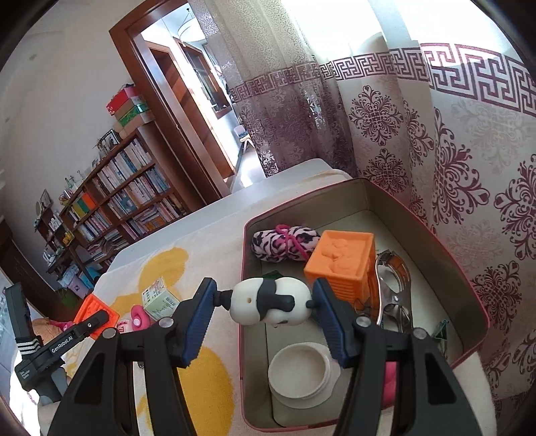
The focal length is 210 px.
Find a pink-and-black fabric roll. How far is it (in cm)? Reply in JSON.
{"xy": [285, 241], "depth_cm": 23.7}
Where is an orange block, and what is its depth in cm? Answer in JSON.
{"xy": [342, 262], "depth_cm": 16.5}
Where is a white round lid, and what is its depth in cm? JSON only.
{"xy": [300, 369], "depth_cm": 14.3}
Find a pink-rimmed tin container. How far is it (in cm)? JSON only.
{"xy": [436, 241], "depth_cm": 12.7}
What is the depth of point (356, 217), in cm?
27.3
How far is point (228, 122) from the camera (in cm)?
328.0
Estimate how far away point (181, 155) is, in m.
1.399
